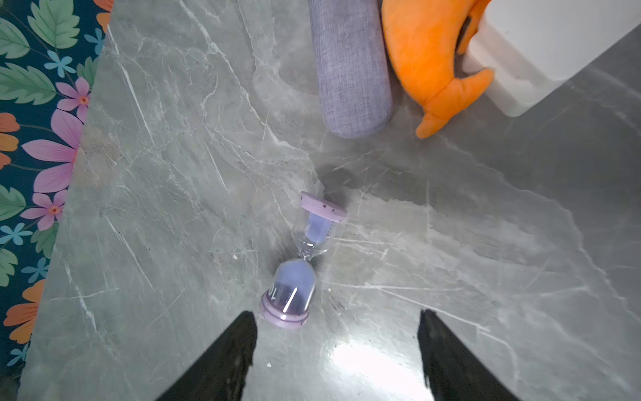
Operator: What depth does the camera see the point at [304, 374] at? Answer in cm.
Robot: 21.1
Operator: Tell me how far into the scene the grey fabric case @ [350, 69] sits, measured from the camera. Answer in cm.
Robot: 18.1
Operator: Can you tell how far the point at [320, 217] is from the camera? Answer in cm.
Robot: 19.6
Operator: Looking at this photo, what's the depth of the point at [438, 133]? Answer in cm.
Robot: 19.6
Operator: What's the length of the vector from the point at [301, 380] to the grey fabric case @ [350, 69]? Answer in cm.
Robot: 26.1
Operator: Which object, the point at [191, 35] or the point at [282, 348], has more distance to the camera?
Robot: point at [191, 35]
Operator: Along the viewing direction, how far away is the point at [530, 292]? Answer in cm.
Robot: 17.1
